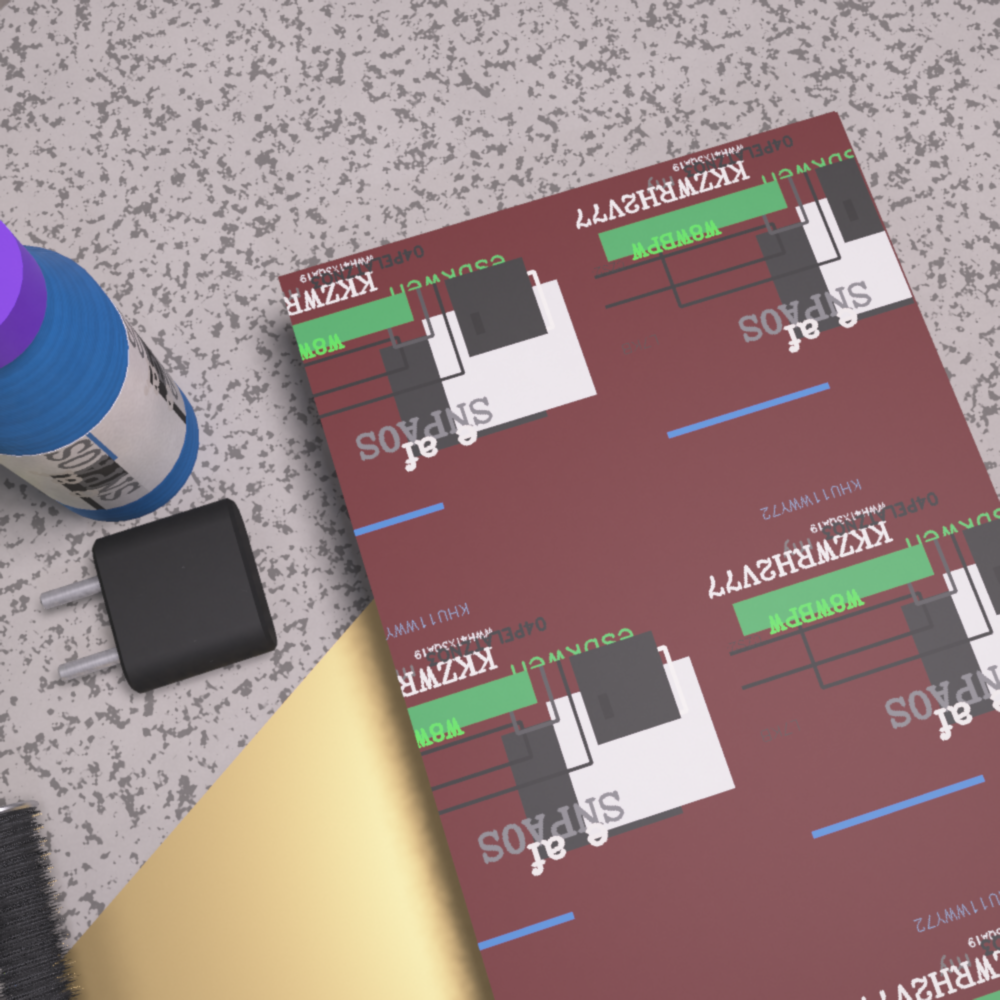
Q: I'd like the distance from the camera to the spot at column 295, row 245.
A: About 36.4 cm
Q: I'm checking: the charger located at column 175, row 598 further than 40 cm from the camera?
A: No
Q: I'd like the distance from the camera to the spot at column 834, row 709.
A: About 30.1 cm
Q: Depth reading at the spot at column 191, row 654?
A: About 32.3 cm
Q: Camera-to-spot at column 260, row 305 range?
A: About 36.0 cm
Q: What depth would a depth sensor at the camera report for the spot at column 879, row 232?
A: About 32.8 cm
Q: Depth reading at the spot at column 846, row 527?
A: About 31.1 cm
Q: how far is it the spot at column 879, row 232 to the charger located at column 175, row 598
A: About 19.6 cm
